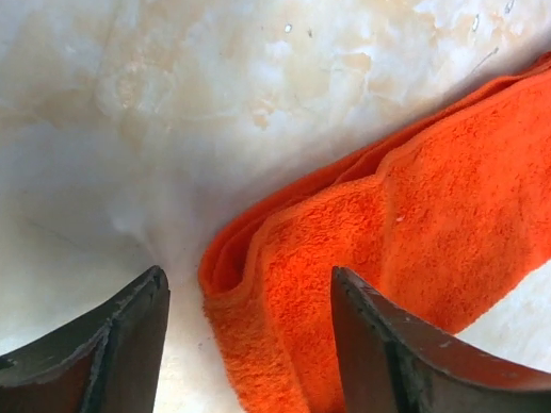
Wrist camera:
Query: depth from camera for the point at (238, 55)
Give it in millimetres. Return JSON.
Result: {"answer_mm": 135}
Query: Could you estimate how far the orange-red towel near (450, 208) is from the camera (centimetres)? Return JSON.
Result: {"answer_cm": 22.2}
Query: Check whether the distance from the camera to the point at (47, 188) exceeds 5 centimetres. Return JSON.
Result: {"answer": true}
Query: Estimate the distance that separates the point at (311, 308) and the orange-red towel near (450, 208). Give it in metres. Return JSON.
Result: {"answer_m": 0.089}
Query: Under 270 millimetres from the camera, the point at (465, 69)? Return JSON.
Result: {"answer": true}
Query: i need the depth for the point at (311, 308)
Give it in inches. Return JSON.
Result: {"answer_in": 7.1}
